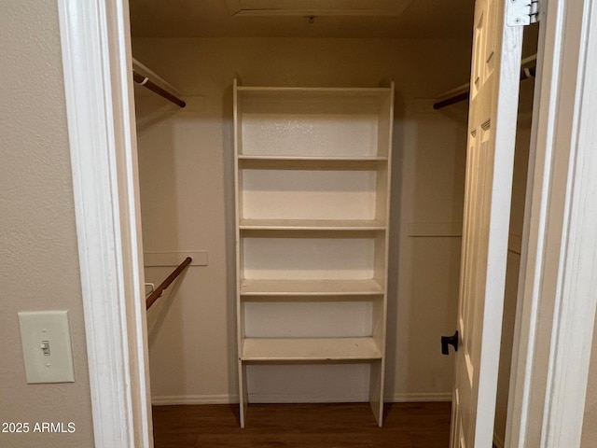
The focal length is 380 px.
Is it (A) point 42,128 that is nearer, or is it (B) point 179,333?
(A) point 42,128

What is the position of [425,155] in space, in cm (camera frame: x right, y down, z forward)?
(83, -44, 245)

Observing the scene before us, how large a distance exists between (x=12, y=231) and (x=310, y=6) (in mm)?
1651

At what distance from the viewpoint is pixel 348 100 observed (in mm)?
2381

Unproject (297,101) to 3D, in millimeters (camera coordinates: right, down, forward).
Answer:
(-9, -773, 2381)

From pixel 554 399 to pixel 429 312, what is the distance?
1942 mm

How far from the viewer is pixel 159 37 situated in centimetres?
229

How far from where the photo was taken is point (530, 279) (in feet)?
2.39

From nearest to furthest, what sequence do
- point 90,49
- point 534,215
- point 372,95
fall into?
point 90,49 < point 534,215 < point 372,95

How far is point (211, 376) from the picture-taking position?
2.62 metres

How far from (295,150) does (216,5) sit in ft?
3.03

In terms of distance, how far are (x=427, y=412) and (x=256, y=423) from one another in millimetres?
1154

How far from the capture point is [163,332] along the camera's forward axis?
2.55 meters

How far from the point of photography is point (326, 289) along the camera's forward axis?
2.38m

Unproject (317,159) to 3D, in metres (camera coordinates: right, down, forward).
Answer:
(0.11, -0.38, 2.23)

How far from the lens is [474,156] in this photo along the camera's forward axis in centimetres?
113

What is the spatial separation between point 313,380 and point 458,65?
7.50 ft

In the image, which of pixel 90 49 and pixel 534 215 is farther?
pixel 534 215

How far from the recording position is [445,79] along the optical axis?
7.81ft

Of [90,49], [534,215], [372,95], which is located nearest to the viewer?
[90,49]

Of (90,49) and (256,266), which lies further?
(256,266)

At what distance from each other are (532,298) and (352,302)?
1893mm

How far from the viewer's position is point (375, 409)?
2.50 m
